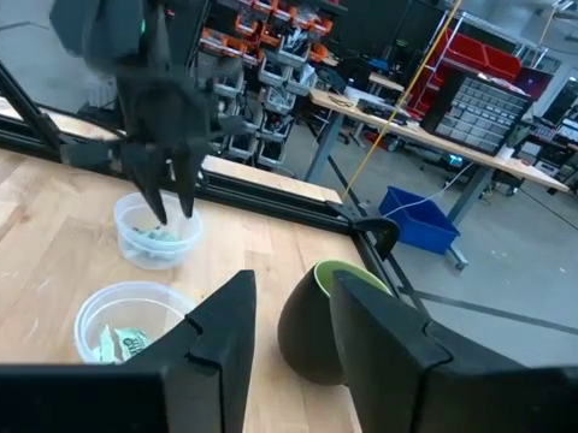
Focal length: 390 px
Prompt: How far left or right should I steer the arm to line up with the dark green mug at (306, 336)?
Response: Approximately 3.7 cm to the right.

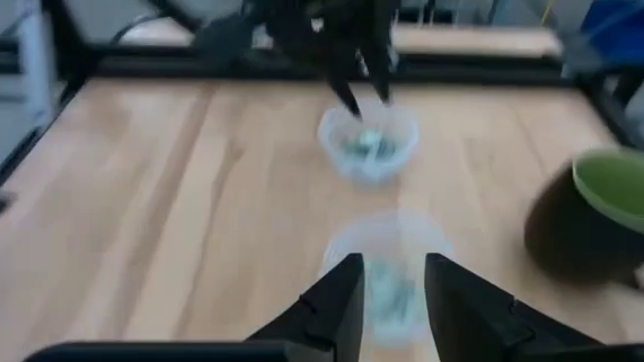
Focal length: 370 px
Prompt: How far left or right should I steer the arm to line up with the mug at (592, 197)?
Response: Approximately 16.3 cm to the right.

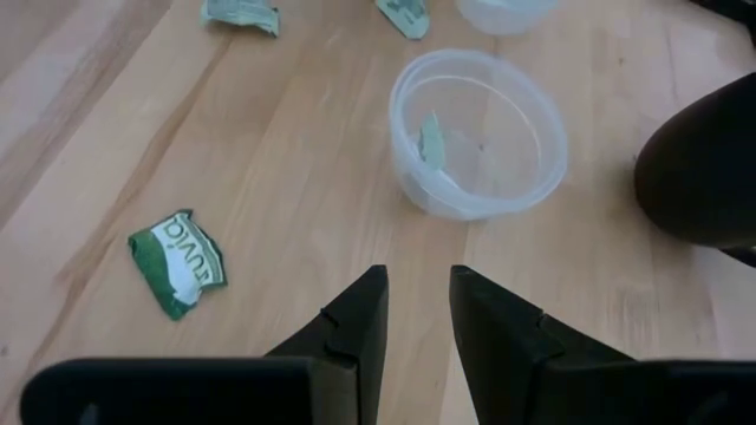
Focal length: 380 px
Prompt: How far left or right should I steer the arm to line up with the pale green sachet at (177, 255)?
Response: Approximately 11.4 cm to the left.

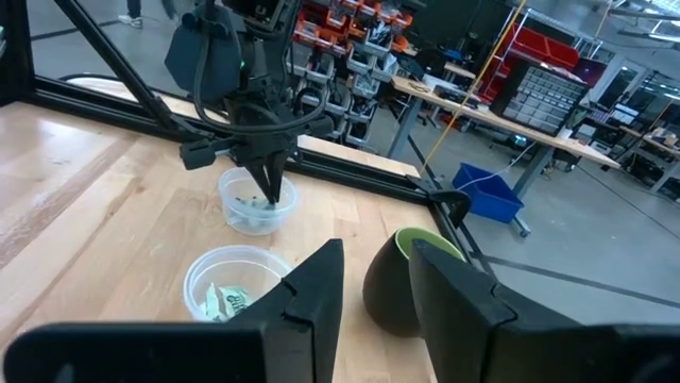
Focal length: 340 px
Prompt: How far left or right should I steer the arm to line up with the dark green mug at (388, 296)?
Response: Approximately 3.7 cm to the right.

